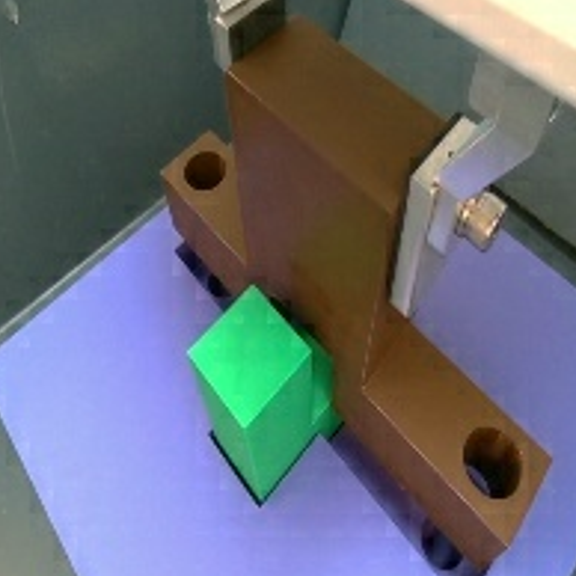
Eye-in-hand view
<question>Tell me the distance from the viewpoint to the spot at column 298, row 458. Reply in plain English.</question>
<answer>From where the picture was taken, the spot at column 298, row 458 is about 7.6 in away.</answer>
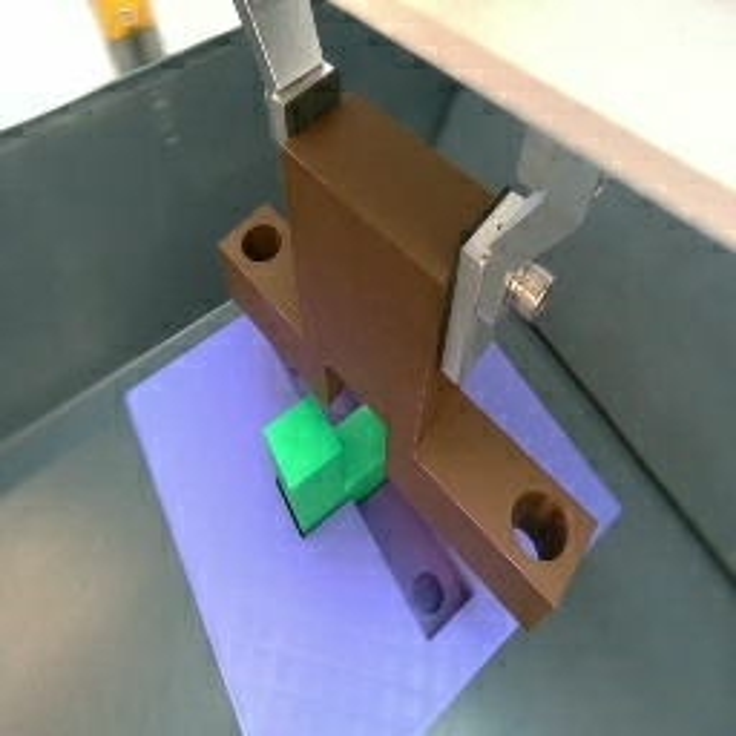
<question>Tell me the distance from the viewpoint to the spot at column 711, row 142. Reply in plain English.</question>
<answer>From where the picture was taken, the spot at column 711, row 142 is about 2.2 in away.</answer>
